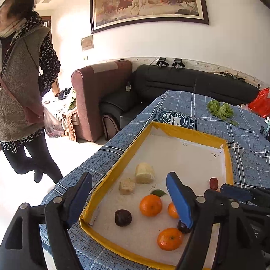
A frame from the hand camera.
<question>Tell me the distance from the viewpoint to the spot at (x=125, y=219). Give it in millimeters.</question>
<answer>Roughly 162 mm.</answer>
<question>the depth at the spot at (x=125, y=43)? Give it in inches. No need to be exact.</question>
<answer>Roughly 64 in.</answer>
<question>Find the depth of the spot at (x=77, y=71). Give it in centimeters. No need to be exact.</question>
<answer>Roughly 105 cm.</answer>
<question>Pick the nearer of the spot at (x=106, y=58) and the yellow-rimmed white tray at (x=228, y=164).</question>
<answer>The yellow-rimmed white tray at (x=228, y=164).</answer>
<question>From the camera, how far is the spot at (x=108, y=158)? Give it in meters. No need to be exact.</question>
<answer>Roughly 0.29 m.</answer>
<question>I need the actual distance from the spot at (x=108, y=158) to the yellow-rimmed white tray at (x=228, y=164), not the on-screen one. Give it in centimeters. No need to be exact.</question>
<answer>Roughly 28 cm.</answer>
